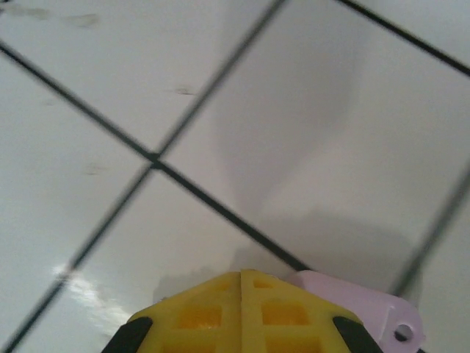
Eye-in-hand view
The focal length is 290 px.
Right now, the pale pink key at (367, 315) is 43 millimeters from the gripper tips.
